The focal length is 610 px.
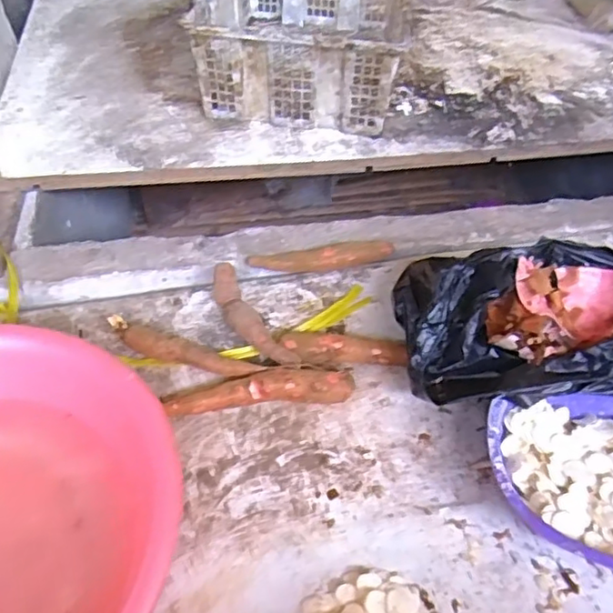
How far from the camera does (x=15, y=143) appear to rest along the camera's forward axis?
3.118 ft

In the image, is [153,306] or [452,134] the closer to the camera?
[153,306]

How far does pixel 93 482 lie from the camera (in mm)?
591

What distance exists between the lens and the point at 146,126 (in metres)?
1.007

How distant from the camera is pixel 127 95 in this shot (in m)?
1.082

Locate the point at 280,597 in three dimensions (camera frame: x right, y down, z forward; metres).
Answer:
(-0.023, 0.260, 0.545)

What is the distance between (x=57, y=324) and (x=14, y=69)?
0.620m

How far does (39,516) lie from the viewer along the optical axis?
0.598 m

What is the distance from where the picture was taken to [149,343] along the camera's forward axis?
723mm

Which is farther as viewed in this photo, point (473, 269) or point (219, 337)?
point (219, 337)

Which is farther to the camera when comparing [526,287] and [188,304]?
[188,304]

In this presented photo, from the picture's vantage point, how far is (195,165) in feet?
3.065

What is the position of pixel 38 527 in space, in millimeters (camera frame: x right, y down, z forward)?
(-260, 214, 592)

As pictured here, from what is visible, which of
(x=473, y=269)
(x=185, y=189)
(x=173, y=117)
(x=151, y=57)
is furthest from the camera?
(x=185, y=189)

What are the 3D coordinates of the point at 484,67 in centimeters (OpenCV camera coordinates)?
(34.9, -46.9, 119.8)

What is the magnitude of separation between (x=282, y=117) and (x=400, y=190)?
884 millimetres

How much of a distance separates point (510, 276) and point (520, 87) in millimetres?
639

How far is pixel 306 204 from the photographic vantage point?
180.4 centimetres

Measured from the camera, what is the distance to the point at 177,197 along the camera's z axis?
170.1 centimetres

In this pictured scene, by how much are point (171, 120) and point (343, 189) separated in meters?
0.833

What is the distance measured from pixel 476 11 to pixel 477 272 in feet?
3.276

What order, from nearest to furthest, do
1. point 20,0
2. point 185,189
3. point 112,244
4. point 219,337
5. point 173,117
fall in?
point 219,337 → point 112,244 → point 173,117 → point 20,0 → point 185,189

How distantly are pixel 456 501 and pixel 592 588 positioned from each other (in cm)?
13.8
